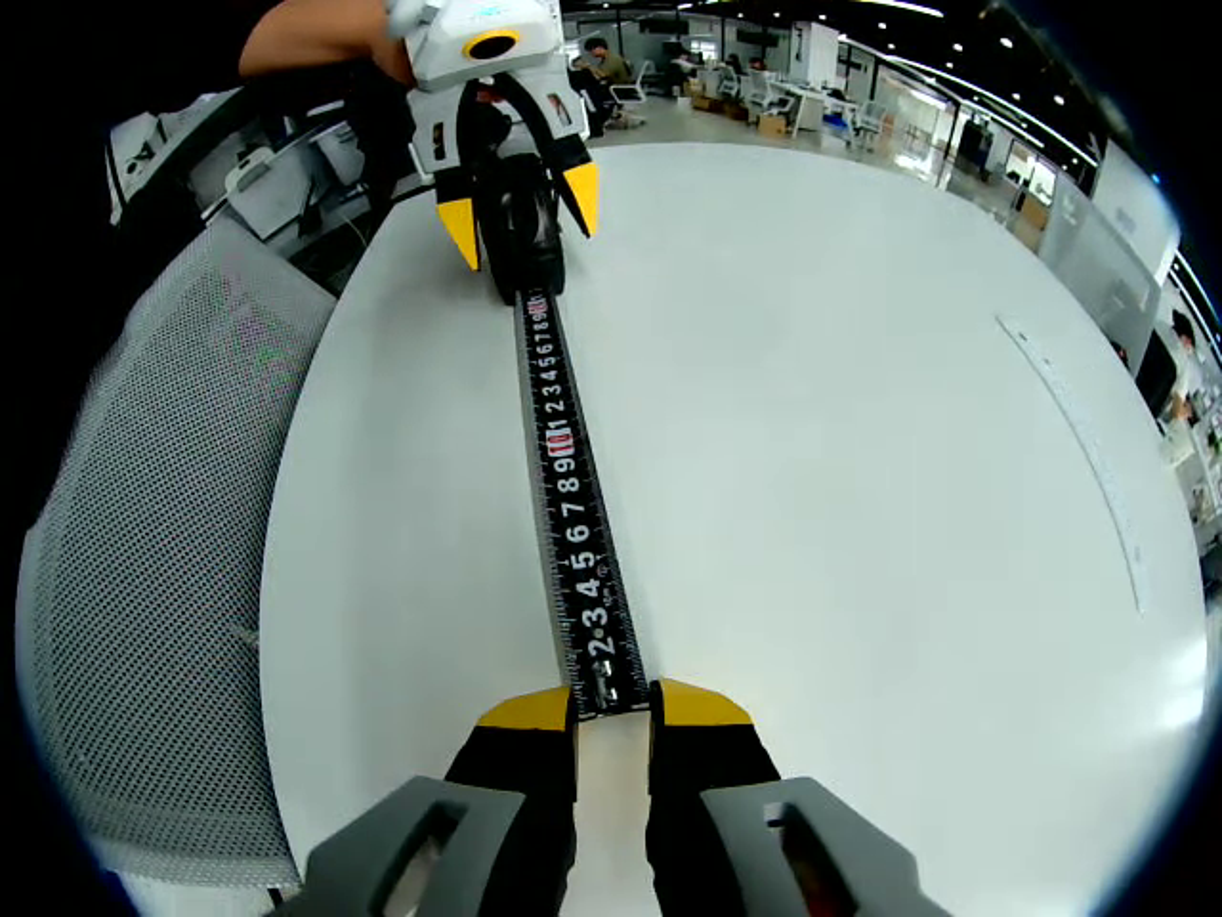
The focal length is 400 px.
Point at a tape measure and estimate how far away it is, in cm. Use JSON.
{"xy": [592, 616], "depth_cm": 12.6}
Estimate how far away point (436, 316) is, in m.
0.223
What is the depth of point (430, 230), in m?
0.304
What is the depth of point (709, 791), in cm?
5.3
